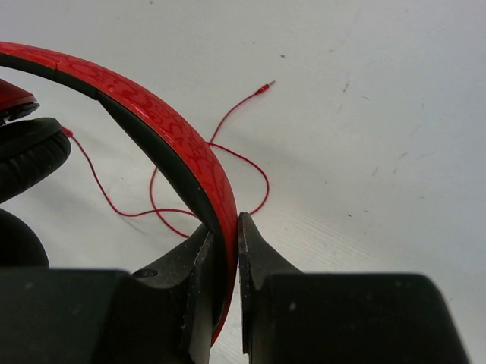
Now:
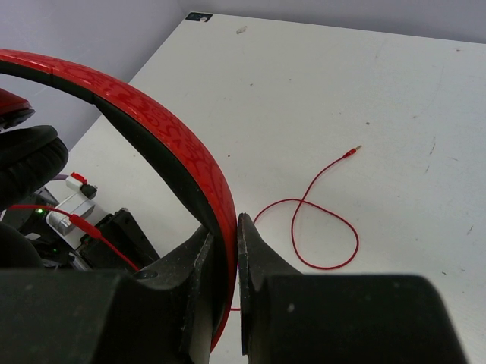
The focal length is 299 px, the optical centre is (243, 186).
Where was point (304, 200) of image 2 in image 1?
[212, 142]
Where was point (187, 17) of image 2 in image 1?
out of view
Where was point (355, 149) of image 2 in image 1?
[268, 85]
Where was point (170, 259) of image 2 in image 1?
on the gripper
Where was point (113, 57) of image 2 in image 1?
out of view
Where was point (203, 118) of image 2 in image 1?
[91, 42]
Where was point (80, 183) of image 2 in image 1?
moved
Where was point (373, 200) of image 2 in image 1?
[285, 142]
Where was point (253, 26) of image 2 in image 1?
out of view
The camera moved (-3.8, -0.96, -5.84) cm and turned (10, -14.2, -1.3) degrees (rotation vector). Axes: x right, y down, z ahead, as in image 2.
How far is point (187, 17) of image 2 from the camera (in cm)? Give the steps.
Same point in image 1: out of view, so can't triangulate
Depth ≈ 95.4 cm
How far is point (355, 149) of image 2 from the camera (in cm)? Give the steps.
Same point in image 1: (268, 85)
Lens distortion: small
With the camera's turn undone = (268, 85) rotated by (-10, 14.2, 1.3) degrees = (345, 138)
Disparity in y = 138 − 149 = -11 px
Pixels from centre = 138 − 186 = -48 px
Depth = (focal length × move down − pixels from centre × move ahead) ÷ disparity = (299 × (-0.96) − (-48) × (-5.84)) ÷ (-11) = (-287.04 − 280.32) ÷ (-11) = -567.36 ÷ (-11) = 51.6 cm
